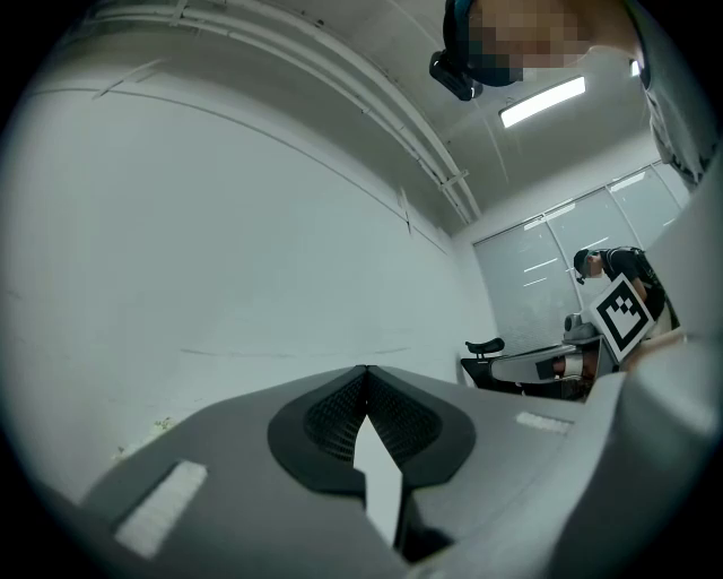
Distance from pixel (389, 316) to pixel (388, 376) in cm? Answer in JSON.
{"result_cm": 81.0}

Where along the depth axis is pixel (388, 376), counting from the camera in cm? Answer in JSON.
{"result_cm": 9.4}

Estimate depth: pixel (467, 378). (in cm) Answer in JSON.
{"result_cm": 143.0}

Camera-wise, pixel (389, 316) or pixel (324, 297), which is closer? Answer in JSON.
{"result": "pixel (324, 297)"}

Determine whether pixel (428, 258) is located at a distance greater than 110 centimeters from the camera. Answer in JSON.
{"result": true}

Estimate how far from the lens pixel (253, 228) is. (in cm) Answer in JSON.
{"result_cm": 53.4}

